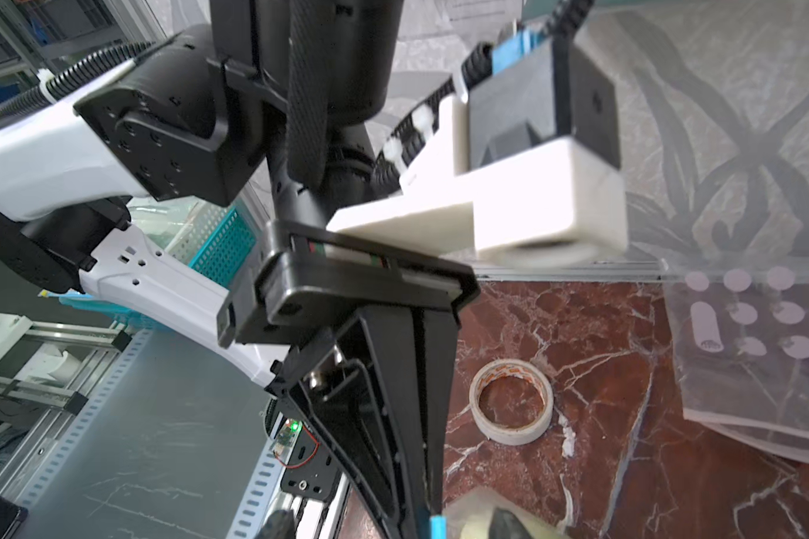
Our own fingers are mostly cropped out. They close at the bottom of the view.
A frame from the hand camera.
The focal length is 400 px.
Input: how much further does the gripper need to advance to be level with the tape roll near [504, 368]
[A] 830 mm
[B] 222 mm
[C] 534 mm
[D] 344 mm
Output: D
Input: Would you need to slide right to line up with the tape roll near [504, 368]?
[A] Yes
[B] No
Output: A
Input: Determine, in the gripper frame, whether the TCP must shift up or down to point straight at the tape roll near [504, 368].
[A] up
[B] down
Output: B
